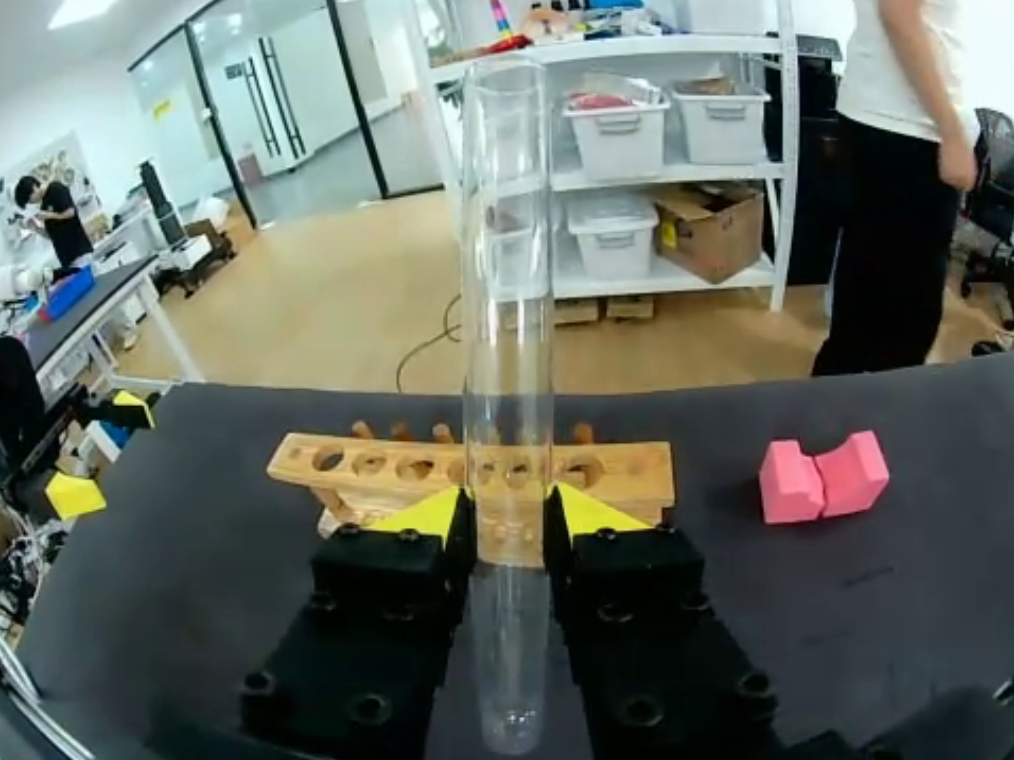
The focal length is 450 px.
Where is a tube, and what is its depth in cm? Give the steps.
Pixel: (510, 283)
Edge pixels: (465, 405), (550, 405)
Size in the image = 550 - 465 = 85 px
Actual size ≈ 2.1 cm
Depth = focal length · actual size / size in the image = 450 · 2.1 / 85 = 11.1 cm
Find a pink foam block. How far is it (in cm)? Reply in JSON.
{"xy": [853, 470], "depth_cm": 22.0}
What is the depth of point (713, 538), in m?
0.24
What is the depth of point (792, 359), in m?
1.33
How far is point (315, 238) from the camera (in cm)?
306.4
